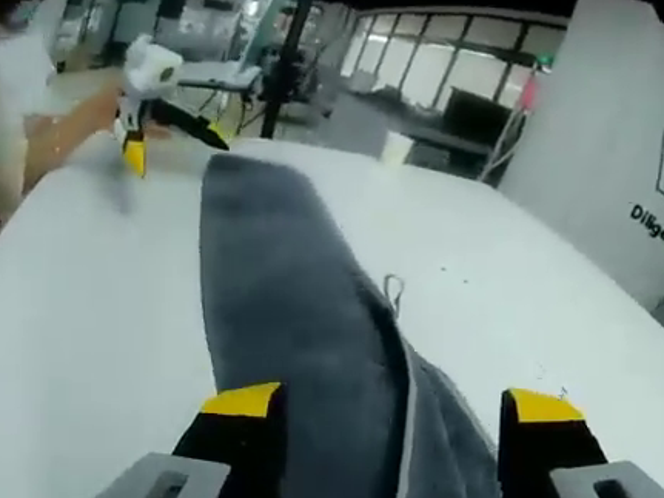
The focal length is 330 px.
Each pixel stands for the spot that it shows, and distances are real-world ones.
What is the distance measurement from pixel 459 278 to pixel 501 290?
0.237 feet

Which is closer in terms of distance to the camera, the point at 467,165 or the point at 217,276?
the point at 217,276

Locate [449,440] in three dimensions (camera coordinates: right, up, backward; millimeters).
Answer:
(81, -142, -200)

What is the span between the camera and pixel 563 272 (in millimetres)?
571

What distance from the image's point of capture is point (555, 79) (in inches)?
77.56

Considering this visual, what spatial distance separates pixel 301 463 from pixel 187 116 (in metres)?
0.45

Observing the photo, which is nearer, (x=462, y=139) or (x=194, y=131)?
(x=194, y=131)

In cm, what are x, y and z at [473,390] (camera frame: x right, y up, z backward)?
(12.5, -13.1, -25.8)

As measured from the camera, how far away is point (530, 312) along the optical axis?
398 mm

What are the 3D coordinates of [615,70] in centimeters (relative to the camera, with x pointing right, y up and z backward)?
(211.7, 141.2, -151.1)

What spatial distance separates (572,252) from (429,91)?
14.607 ft

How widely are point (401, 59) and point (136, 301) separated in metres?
5.94

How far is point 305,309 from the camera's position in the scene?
0.947 feet

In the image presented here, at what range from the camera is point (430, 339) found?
0.31m

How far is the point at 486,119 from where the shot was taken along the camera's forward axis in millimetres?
3227

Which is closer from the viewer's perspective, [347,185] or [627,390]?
[627,390]

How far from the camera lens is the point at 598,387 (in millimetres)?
280

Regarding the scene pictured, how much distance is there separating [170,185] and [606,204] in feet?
8.74

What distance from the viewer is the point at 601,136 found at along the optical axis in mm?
1749

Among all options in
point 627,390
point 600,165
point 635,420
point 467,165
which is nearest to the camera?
point 635,420

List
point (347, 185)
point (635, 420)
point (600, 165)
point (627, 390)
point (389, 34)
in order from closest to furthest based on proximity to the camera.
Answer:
1. point (635, 420)
2. point (627, 390)
3. point (347, 185)
4. point (600, 165)
5. point (389, 34)

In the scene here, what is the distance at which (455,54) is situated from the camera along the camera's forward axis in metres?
3.85

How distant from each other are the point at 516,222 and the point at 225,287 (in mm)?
763
